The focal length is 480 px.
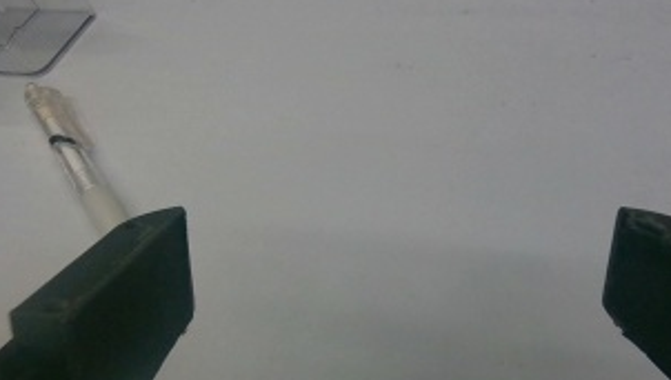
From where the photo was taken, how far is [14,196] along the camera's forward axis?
0.21 m

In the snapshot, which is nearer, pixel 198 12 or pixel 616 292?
pixel 616 292

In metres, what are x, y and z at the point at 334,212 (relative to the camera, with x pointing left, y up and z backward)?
(0.000, -0.008, -0.183)

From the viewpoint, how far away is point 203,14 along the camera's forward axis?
11.15 inches

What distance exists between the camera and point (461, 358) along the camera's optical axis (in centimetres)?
14.3

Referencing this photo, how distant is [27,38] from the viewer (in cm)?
29.2

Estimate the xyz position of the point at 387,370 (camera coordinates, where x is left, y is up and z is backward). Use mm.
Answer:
(-16, -54, -144)

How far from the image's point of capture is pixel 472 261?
16.3 cm

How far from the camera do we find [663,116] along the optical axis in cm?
19.0

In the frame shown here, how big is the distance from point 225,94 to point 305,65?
42 mm

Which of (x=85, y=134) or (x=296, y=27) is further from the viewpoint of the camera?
(x=296, y=27)

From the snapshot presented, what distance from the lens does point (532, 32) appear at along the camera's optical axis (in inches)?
9.20

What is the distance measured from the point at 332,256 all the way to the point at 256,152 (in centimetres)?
6.3

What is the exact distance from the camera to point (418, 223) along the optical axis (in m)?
0.17

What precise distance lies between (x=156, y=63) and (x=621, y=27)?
0.23 m

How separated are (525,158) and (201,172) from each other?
0.434 feet

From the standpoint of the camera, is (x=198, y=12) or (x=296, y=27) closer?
(x=296, y=27)
